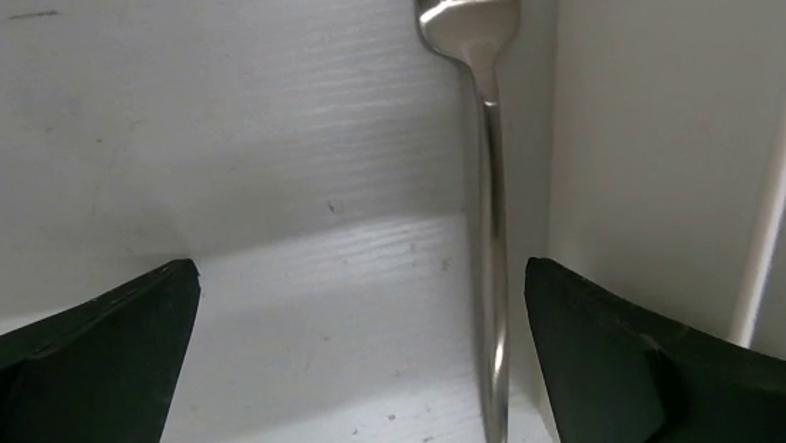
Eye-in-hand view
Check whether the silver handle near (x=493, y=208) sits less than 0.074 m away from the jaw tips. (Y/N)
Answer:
Y
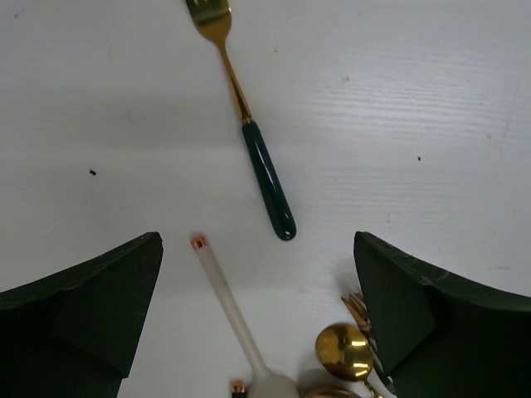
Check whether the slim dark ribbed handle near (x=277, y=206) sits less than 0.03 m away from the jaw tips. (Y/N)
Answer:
N
